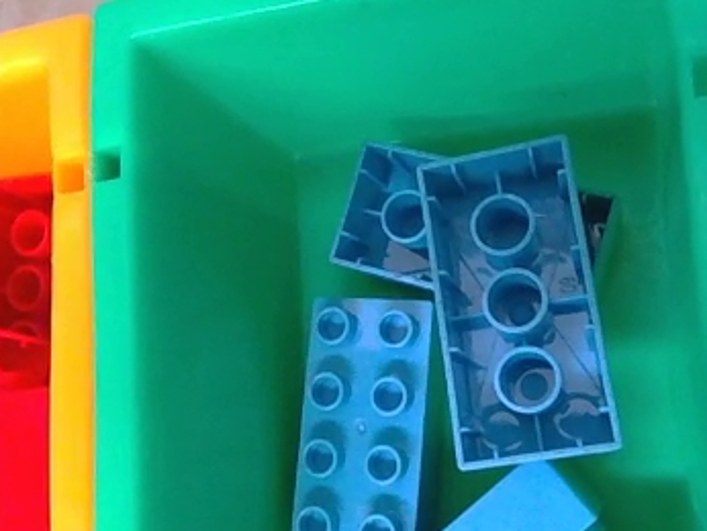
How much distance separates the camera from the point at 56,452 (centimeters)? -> It's roughly 15.7 centimeters from the lens.
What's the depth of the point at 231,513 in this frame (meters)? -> Roughly 0.177 meters.
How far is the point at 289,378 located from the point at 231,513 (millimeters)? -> That's roughly 45 millimeters.
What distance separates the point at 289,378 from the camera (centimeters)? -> Approximately 21.3 centimeters.
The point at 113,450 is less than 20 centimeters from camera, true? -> yes
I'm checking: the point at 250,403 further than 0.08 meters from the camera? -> yes
